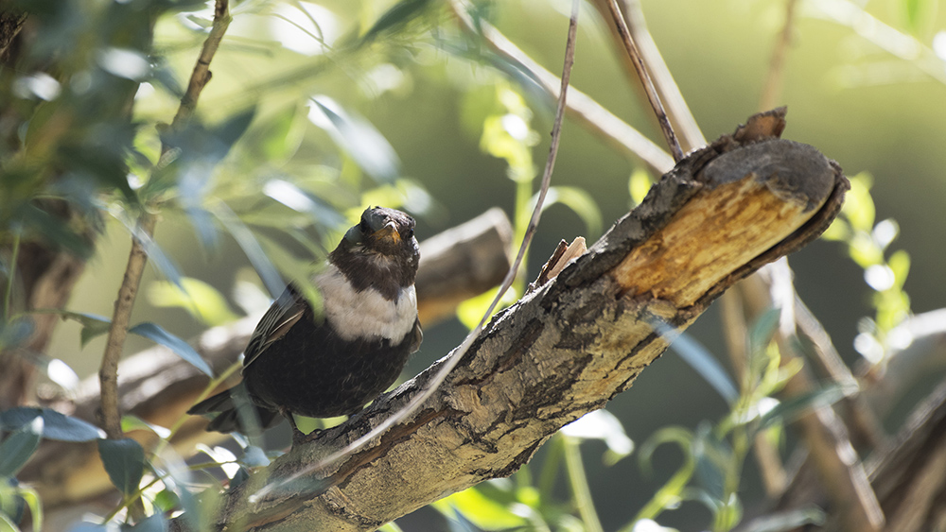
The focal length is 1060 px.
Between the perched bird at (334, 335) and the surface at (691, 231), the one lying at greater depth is the perched bird at (334, 335).
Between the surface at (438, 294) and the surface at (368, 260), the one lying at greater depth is the surface at (438, 294).
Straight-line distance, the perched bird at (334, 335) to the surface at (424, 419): nineteen centimetres.
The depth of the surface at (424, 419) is fifty-five centimetres.
